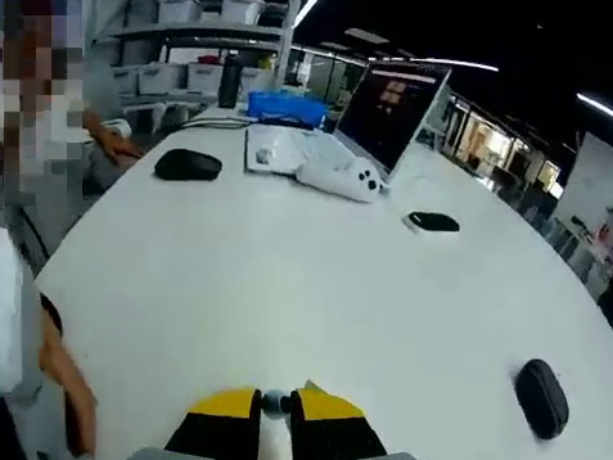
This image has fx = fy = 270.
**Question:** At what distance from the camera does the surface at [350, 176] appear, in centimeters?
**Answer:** 33.3 cm

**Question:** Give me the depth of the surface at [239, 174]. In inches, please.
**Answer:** 12.4 in

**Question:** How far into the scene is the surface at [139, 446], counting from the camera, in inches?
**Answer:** 3.2 in

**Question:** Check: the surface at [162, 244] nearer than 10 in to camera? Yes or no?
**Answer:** Yes

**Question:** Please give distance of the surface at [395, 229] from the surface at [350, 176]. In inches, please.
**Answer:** 3.4 in

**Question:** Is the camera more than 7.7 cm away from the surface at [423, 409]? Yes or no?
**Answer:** Yes

